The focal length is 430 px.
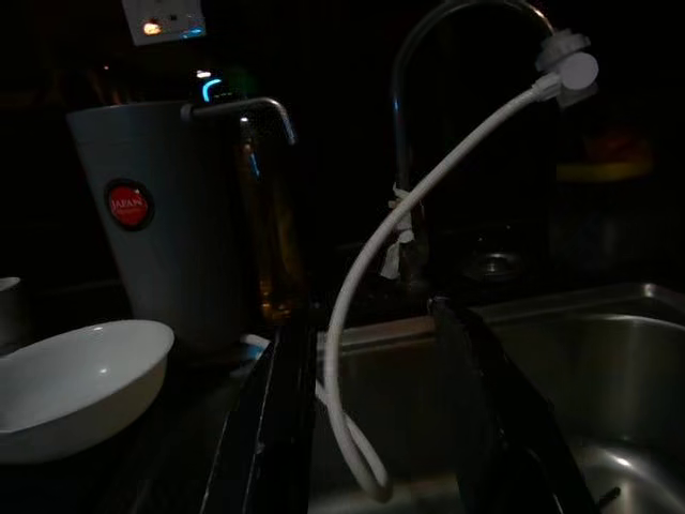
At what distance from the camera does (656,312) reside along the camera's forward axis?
0.441m

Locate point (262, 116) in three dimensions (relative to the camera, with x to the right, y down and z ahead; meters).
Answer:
(-0.083, -0.137, 0.446)

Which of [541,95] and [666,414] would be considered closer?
[541,95]

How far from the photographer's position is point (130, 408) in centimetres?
31.1

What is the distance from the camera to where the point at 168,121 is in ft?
1.214

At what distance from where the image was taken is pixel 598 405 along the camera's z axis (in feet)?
1.509

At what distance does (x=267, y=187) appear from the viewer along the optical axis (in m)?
0.450

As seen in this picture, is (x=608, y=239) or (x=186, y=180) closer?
(x=186, y=180)

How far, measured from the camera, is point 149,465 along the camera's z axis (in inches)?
12.75

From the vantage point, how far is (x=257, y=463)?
0.061 m

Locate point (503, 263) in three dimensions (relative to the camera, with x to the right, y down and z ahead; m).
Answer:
(0.193, 0.017, 0.521)

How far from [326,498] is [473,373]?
0.461 metres

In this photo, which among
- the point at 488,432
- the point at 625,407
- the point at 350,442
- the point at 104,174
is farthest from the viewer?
the point at 625,407

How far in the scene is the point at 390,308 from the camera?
49.0 centimetres

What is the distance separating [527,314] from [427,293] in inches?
4.26

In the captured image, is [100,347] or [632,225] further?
[632,225]

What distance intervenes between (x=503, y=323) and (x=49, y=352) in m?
0.436

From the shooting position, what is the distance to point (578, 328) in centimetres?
44.6

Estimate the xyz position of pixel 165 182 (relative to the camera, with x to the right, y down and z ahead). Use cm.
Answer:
(-15.6, -5.9, 37.8)

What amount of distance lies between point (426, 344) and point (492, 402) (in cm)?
39.0

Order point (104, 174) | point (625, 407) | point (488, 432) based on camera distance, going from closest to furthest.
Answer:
1. point (488, 432)
2. point (104, 174)
3. point (625, 407)

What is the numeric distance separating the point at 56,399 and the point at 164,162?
0.221 metres

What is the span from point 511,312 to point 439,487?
8.21 inches
